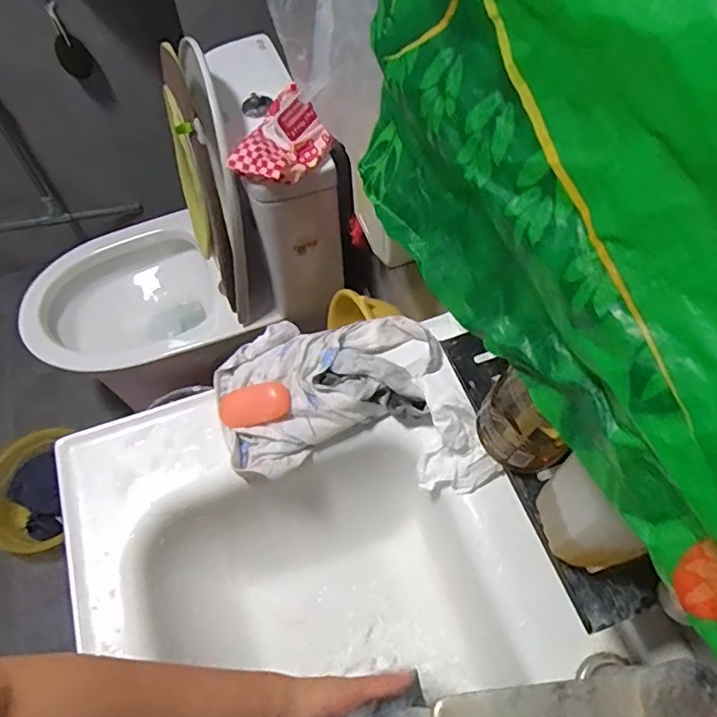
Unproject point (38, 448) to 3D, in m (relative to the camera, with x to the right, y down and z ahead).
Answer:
(-0.769, 0.217, 1.340)

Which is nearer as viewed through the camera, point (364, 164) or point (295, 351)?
point (364, 164)

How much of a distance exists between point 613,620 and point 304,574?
35.4 cm

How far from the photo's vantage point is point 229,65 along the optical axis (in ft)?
3.456

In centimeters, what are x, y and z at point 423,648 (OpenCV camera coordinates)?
(7.3, 32.5, 62.6)

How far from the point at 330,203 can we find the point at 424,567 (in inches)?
22.21

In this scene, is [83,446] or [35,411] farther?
[35,411]

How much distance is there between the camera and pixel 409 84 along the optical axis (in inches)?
8.58

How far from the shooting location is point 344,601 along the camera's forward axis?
64.0 cm

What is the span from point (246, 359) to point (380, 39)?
43.4cm

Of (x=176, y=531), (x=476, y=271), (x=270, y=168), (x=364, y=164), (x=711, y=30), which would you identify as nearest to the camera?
(x=711, y=30)

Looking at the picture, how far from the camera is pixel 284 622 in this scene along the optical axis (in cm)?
63.0

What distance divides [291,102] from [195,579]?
0.650 meters

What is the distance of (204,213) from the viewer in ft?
3.251

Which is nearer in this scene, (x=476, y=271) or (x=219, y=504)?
(x=476, y=271)

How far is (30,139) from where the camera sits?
4.165 feet

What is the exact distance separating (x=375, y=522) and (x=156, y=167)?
4.016ft

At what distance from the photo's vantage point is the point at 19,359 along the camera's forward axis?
5.052ft

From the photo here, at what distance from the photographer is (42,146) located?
130.1 cm

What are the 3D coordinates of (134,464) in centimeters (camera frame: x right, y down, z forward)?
(-23.7, 11.3, 59.1)

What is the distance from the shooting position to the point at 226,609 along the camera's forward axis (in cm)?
61.6

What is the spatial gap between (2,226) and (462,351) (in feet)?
4.605

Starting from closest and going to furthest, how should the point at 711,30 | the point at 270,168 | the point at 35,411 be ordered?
the point at 711,30 < the point at 270,168 < the point at 35,411
